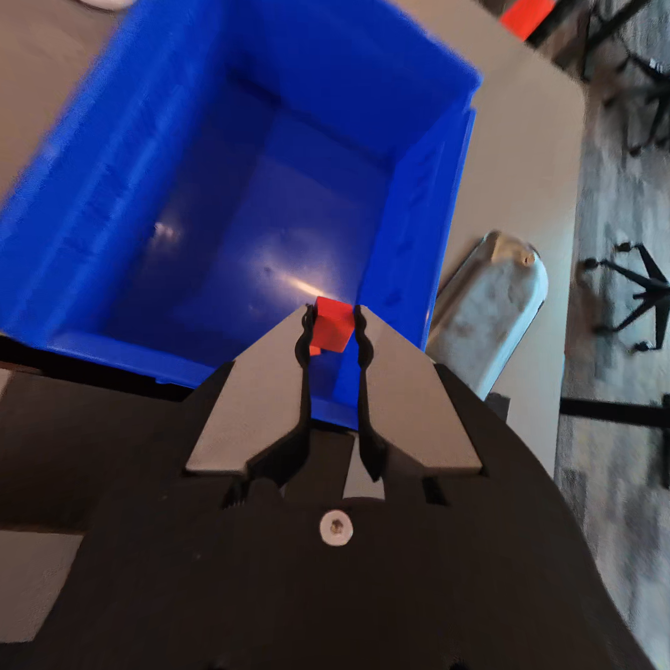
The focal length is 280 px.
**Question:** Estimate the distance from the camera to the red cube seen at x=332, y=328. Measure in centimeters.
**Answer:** 14.5 cm

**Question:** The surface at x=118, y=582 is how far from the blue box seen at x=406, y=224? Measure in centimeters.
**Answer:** 26.0 cm

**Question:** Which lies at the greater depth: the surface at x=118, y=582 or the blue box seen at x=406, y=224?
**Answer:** the blue box seen at x=406, y=224

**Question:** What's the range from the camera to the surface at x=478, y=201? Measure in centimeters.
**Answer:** 34.8 cm

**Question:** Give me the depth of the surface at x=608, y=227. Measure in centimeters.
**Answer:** 172.9 cm

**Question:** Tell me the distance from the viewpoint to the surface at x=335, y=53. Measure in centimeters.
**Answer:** 23.1 cm

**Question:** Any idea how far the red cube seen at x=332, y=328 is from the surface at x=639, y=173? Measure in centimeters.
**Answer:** 295.9 cm

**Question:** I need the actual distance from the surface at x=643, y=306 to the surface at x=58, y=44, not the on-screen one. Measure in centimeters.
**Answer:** 225.8 cm

